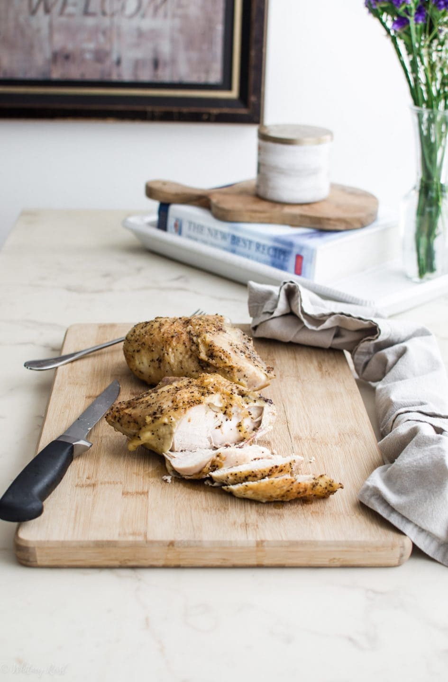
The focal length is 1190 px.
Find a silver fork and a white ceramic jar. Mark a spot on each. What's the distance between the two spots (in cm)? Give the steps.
Silver fork: at (77, 353), depth ≈ 115.5 cm
White ceramic jar: at (294, 163), depth ≈ 141.0 cm
Difference in the image plane ≈ 31.7 cm
Depth difference = 141.0 - 115.5 = 25.5 cm
Distance = sqrt(difference in the image plane^2 + depth difference^2) = sqrt(31.7^2 + 25.5^2) = 40.7 cm
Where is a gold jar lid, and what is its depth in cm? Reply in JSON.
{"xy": [294, 134], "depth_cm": 142.7}
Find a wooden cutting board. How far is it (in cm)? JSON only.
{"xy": [201, 513], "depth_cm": 93.5}
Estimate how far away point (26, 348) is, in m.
1.228
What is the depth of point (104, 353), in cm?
117.3
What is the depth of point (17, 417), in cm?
108.9
